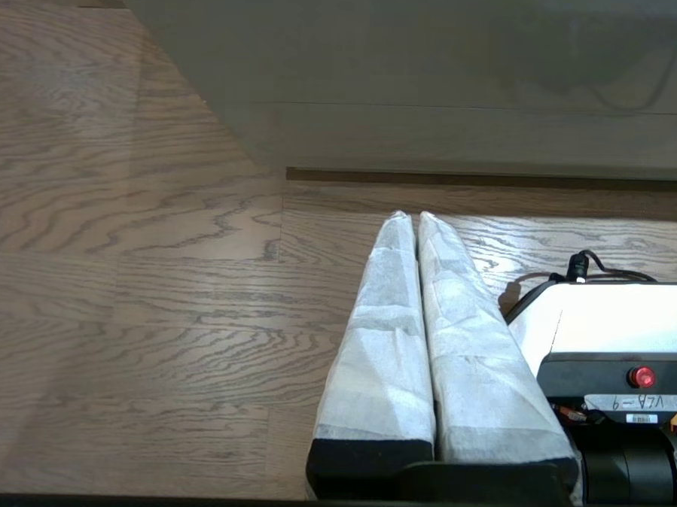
**For this image, is point 544,337 less than 27 centimetres away from the camera? Yes or no?**
No

**For this image, is point 351,201 less than 180 centimetres away from the camera? Yes or no?**
Yes

**For this image, is point 608,198 less than 60 centimetres away from the camera? Yes or no?**
No

**For this image, is point 605,406 less than 40 centimetres away from the camera? Yes or no?**
No

**For this image, is point 83,75 less than 190 centimetres away from the camera? Yes or no?**
Yes

**For this image, is point 512,240 less than 40 centimetres away from the camera? Yes or no?**
No

